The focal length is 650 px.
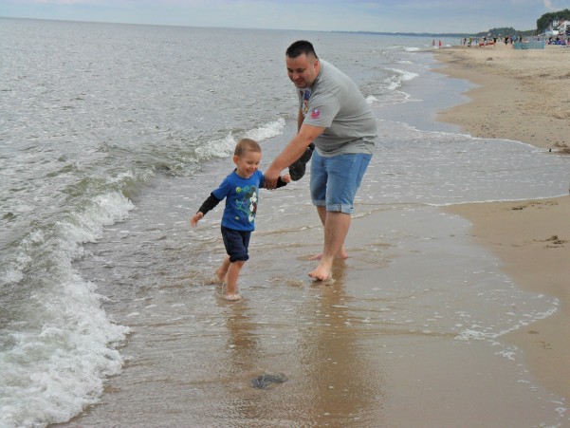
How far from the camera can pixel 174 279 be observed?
5.46 m

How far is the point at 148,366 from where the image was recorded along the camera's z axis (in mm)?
3769

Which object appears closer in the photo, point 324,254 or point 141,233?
point 324,254

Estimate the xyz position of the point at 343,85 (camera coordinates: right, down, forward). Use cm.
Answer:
(45, -99, 506)

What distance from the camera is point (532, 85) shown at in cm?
2527

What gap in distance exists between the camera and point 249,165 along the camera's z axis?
4.86 meters

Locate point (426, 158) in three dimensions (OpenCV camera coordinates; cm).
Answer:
(239, -95, 1110)

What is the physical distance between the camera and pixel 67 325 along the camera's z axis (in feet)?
14.0

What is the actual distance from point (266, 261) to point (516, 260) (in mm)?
2125

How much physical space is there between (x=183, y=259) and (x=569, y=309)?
3.31 meters

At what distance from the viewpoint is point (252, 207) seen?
5.10 m

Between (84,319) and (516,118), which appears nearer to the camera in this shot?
(84,319)

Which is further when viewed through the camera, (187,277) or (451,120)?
(451,120)

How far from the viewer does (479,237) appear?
244 inches

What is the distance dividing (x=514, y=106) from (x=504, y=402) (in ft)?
54.6

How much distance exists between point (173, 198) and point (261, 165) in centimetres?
244

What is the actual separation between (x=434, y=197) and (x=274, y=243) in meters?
2.64

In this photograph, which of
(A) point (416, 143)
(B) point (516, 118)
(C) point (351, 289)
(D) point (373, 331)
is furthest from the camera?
(B) point (516, 118)

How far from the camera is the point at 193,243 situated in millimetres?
6546

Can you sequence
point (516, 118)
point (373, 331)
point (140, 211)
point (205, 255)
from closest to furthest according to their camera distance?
point (373, 331) < point (205, 255) < point (140, 211) < point (516, 118)

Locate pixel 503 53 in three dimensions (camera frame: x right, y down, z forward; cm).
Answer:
(2111, -1551, 6339)

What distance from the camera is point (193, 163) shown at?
37.2 feet

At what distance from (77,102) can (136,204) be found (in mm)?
13721
